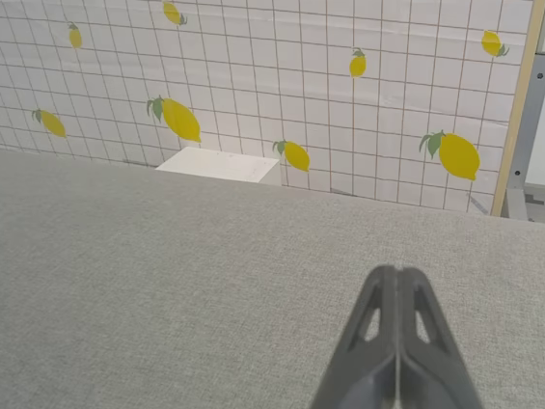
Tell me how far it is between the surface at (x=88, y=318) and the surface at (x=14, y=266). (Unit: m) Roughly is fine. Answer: 0.09 meters
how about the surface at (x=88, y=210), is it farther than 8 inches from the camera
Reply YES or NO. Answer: YES
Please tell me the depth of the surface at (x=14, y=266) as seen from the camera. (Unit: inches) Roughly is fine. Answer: 15 inches
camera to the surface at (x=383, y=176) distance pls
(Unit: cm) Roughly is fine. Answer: 95 centimeters
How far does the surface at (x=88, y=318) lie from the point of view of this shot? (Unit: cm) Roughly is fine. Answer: 33 centimeters
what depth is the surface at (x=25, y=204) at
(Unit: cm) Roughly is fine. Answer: 47 centimeters
